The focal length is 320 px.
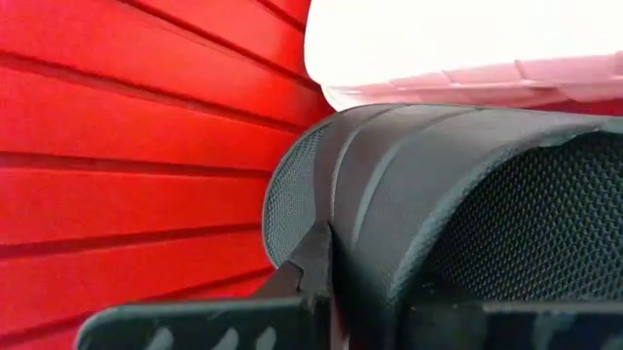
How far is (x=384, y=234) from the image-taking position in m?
0.07

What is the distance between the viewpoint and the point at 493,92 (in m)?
0.15

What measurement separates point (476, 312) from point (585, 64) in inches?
5.34

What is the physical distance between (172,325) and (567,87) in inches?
6.51

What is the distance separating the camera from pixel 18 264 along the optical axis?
4.93 inches

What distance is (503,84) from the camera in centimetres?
14.3

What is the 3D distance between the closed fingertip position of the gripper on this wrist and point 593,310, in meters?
0.08

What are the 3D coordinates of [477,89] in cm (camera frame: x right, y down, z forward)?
(7.8, -4.3, 15.0)

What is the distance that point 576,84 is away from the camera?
0.421ft

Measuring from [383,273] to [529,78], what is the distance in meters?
0.12

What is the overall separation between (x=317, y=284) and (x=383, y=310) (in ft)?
0.05

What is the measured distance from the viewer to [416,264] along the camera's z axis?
6.2cm

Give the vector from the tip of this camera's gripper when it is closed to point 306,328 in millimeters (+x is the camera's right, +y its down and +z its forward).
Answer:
(-11, -2, -74)

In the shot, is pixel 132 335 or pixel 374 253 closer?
pixel 132 335

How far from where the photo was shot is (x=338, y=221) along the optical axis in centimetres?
9.5

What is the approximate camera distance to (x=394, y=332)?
64mm

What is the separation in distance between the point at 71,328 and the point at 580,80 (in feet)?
0.80

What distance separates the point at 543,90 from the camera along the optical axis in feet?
0.45

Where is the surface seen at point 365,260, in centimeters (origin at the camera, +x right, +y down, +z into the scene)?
(1.2, 1.9, 7.5)

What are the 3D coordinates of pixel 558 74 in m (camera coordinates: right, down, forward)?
(0.101, -0.043, 0.129)

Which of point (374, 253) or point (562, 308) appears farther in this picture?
point (374, 253)

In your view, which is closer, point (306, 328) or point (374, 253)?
point (306, 328)

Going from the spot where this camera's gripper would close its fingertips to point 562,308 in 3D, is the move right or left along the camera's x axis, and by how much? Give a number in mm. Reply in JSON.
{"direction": "right", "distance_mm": 18}

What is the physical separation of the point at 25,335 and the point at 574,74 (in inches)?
9.83
